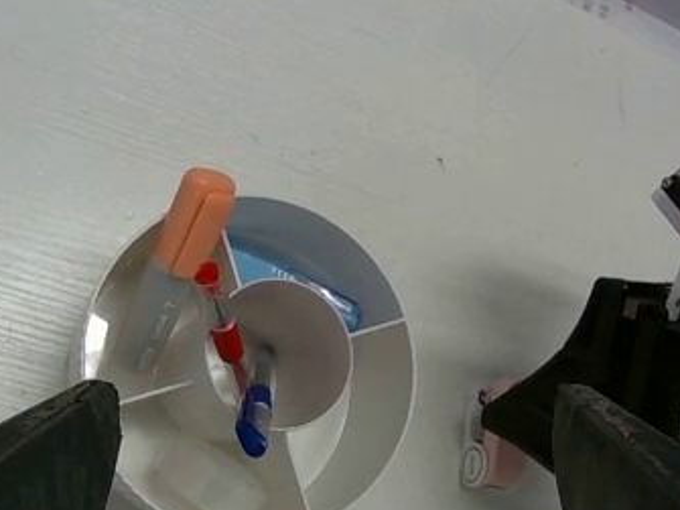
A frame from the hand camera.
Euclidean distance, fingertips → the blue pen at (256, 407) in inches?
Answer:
approx. 5.4 inches
